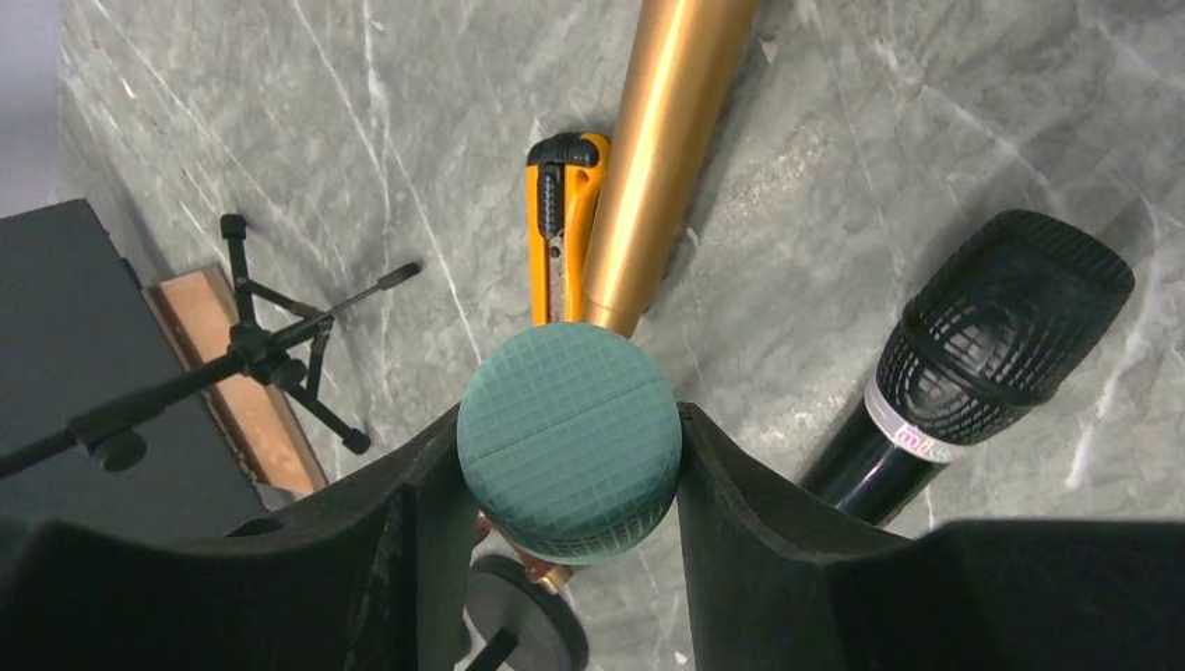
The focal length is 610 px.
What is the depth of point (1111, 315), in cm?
14.8
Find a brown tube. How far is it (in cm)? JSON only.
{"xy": [689, 41], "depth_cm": 18.0}
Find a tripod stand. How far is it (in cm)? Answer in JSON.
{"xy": [257, 357], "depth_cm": 36.4}
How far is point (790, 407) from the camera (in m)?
0.25
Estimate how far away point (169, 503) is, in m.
0.56
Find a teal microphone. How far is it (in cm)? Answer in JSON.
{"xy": [569, 436], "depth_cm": 10.8}
